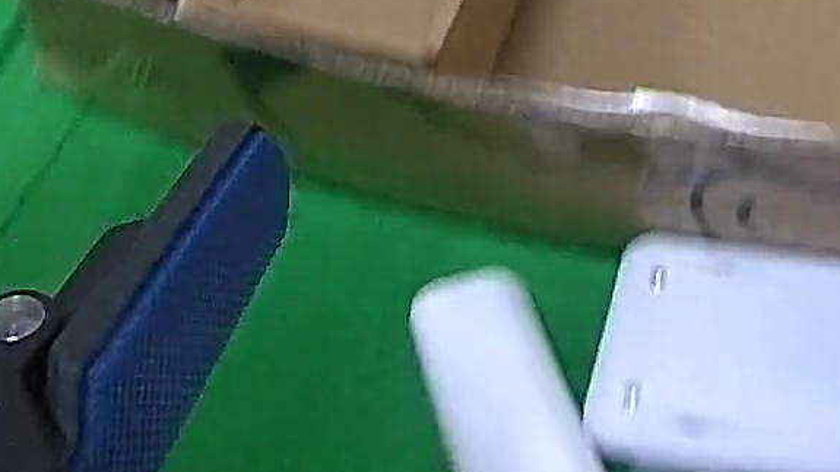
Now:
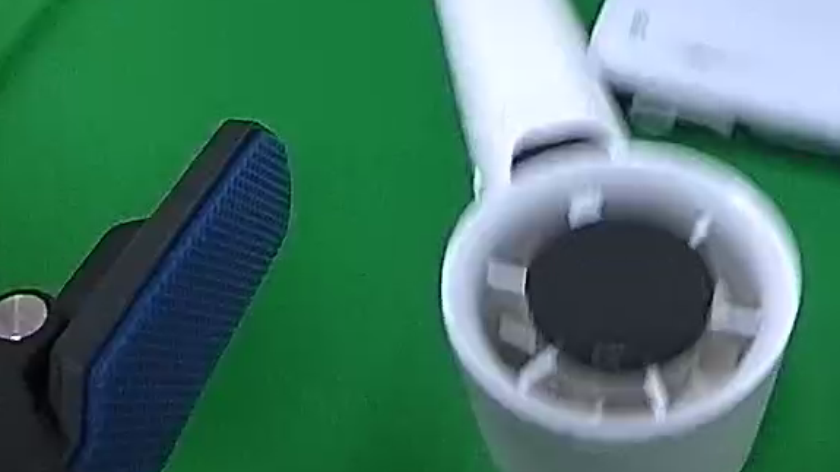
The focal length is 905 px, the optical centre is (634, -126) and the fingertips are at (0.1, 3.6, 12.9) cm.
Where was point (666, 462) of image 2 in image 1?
out of view
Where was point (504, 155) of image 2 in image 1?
out of view
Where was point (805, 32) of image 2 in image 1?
[800, 378]
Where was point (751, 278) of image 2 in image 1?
out of view
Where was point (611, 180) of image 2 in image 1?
out of view
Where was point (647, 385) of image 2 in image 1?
out of view
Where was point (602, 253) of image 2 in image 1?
out of view
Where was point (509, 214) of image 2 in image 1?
out of view
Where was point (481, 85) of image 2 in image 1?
out of view
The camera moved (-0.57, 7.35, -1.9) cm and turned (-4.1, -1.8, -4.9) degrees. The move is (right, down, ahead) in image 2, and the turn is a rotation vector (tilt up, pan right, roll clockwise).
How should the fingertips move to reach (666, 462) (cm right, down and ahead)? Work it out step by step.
Match in image 1: out of view, so can't triangulate
Depth ~ 12.1 cm
Right of the camera ~ 0.5 cm
Down from the camera ~ 9.3 cm
Offset = (right, down, depth) - fingertips = (0.5, 9.3, 12.1) - (0.1, 3.6, 12.9) = (0.4, 5.7, -0.8) cm
Would closing now pinch that exact spot? no
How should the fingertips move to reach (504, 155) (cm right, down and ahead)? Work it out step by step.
Match in image 1: out of view, so can't triangulate
Depth ~ 18.0 cm
Right of the camera ~ -2.7 cm
Down from the camera ~ 5.8 cm
Offset = (right, down, depth) - fingertips = (-2.7, 5.8, 18.0) - (0.1, 3.6, 12.9) = (-2.8, 2.2, 5.1) cm
Would closing now pinch that exact spot? no
